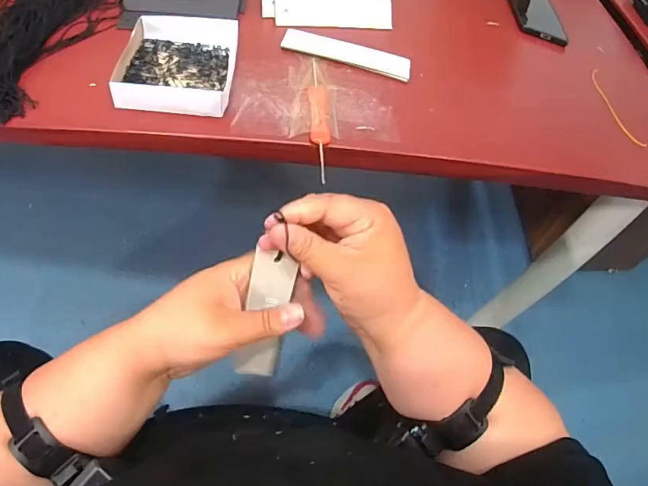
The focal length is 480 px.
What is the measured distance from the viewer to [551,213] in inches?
54.26

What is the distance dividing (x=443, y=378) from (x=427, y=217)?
107.4 centimetres

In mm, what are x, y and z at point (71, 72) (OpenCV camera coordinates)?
(-231, -160, 382)

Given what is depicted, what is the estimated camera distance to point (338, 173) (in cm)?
138.1

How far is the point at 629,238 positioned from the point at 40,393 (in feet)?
3.98

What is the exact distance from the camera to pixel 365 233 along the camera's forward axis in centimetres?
32.1

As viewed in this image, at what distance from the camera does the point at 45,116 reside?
0.35 meters

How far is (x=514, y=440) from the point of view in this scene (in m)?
0.35

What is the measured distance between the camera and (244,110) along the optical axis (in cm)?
38.6

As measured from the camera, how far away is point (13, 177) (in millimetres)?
1084

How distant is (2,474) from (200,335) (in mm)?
179

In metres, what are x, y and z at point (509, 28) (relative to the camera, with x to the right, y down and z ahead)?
(0.251, -0.255, 0.535)

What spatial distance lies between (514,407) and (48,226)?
1.08 metres

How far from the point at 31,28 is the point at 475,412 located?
534 millimetres

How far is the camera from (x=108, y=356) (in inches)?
11.65

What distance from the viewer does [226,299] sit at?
331 millimetres

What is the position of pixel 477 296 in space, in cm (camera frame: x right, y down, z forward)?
(42.2, 14.9, 125.9)
